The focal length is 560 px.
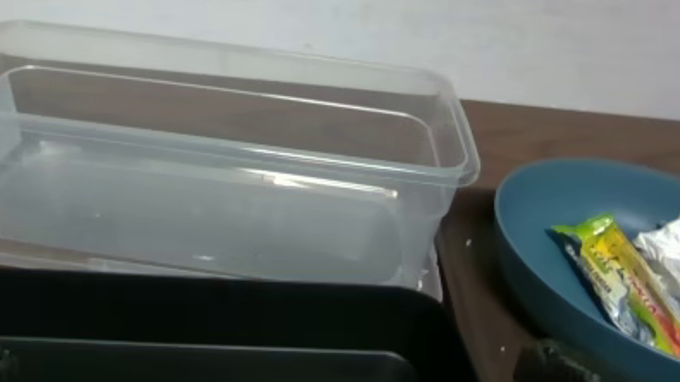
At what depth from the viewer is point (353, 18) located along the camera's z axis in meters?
0.564

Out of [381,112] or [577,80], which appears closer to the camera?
[381,112]

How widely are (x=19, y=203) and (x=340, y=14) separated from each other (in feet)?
1.190

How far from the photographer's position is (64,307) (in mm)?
272

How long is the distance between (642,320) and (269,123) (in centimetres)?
26.2

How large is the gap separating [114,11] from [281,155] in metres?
0.359

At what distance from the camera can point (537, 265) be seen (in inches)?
15.41

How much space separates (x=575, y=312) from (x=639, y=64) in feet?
1.391

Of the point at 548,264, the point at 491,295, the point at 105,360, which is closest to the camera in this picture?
the point at 105,360

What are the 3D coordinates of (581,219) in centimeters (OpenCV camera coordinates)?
(17.3, 2.0, 43.2)

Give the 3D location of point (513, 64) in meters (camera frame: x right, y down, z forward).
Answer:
(0.179, -0.133, 0.611)

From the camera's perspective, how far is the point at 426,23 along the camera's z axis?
57.5 centimetres

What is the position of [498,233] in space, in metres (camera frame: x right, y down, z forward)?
(0.092, 0.025, 0.346)

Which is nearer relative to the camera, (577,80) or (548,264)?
(548,264)

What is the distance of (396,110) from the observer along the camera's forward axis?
15.39 inches

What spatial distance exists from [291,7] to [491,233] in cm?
29.4

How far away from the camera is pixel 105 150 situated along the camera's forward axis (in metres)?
0.286

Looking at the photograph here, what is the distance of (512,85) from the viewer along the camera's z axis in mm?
624

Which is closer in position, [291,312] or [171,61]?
[291,312]

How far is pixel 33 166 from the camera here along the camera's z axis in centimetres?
29.5

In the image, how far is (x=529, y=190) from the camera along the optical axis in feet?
1.357

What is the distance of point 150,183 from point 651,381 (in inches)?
10.67

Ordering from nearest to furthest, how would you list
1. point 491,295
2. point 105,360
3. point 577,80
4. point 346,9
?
point 105,360, point 491,295, point 346,9, point 577,80
